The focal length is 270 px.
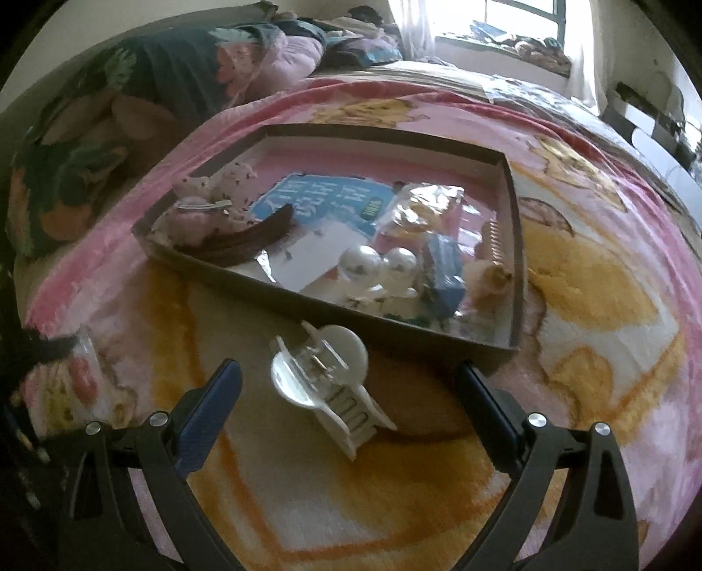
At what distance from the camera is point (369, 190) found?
9.24 inches

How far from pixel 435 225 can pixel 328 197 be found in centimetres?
10.3

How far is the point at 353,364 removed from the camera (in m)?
0.106

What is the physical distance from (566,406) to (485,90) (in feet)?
3.026

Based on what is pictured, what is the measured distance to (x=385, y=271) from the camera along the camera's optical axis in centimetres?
14.0

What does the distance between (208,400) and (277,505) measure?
0.065 meters

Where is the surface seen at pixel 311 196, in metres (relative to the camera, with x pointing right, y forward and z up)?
(-0.033, 0.234, 0.084)

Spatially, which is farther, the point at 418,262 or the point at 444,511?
the point at 418,262

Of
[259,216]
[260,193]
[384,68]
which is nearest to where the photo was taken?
[259,216]

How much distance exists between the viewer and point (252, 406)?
5.00 inches

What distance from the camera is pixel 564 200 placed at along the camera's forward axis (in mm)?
230

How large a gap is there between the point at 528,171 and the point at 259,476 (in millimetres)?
399

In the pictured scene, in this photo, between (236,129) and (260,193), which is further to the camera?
(236,129)

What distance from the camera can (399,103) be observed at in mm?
425

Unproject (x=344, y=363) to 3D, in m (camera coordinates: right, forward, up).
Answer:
(-0.001, 0.107, -0.031)

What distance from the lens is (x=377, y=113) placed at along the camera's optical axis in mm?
396

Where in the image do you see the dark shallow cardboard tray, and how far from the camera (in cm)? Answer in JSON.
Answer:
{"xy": [395, 325], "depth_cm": 11.3}

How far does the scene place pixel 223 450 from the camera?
0.361 feet
